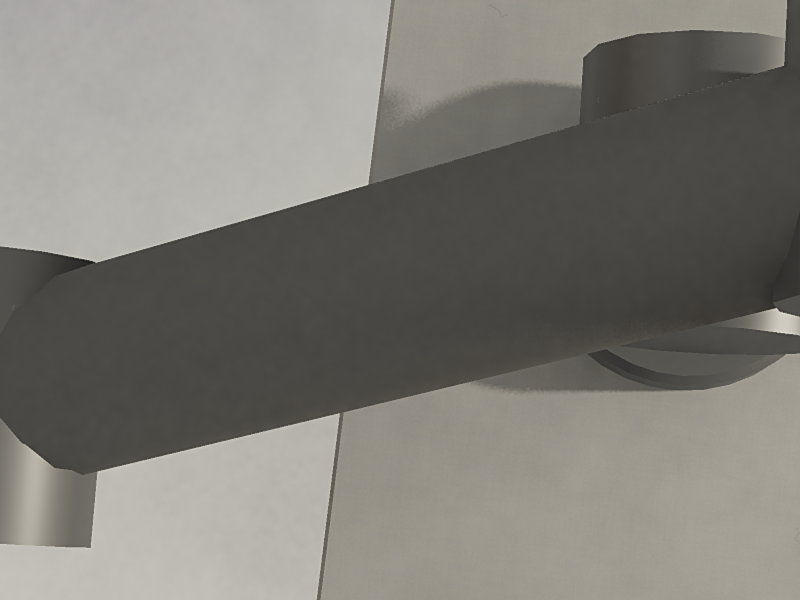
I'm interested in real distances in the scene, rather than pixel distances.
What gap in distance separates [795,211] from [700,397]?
0.849 ft

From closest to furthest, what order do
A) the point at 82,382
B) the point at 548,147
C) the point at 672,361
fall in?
the point at 548,147
the point at 82,382
the point at 672,361

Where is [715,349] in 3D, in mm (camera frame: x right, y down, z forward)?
(130, 20, 781)

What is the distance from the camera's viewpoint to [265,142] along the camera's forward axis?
174.3 centimetres

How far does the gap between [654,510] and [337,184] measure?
0.921 metres

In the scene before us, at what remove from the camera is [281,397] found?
2.254 ft

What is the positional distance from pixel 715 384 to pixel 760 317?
0.426 feet

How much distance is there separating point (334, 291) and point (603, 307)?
0.310ft

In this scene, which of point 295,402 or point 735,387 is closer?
point 295,402

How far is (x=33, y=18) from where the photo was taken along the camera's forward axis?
1773mm

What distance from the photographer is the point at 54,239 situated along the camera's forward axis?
1746mm

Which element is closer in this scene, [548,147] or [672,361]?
[548,147]

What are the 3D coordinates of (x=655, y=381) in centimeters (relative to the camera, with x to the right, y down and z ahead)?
(11.1, 3.5, 82.7)

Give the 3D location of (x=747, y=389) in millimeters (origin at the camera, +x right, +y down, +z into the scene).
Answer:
(156, 40, 855)

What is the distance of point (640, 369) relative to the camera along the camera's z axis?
0.825 meters

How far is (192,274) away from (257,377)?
0.045 m

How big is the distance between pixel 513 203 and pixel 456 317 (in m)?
0.044

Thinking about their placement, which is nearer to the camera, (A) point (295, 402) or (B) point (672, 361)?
(A) point (295, 402)

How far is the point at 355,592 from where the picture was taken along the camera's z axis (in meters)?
0.856

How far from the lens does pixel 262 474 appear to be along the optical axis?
1706 mm

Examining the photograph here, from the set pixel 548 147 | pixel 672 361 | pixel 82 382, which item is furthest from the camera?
pixel 672 361

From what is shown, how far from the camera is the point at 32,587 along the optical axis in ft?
5.601

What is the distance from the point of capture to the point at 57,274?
28.81 inches
